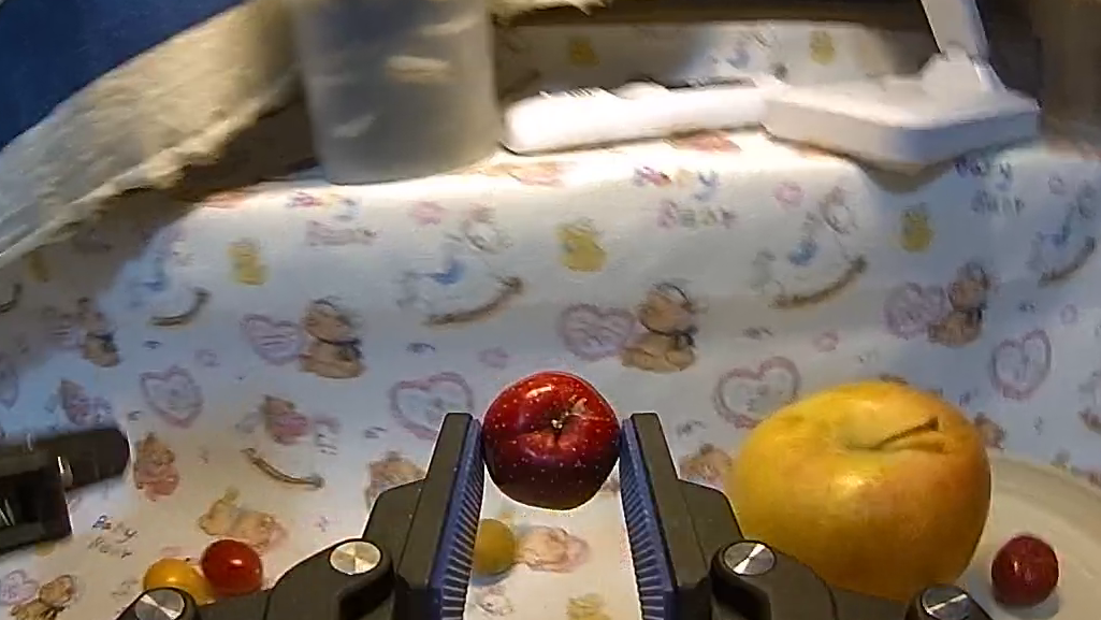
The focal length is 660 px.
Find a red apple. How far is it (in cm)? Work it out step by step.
Pixel: (548, 431)
Edge pixels: (551, 372), (551, 508)
Apparent size = 508 − 372 = 136 px
Actual size ≈ 2.5 cm
Depth = focal length × actual size / apparent size = 660 × 2.5 / 136 = 12.1 cm
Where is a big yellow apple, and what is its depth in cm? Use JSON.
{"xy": [870, 479], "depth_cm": 15.8}
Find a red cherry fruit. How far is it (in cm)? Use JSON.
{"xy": [1025, 567], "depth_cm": 16.6}
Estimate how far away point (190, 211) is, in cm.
25.0
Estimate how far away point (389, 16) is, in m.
0.232
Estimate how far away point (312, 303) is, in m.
0.251
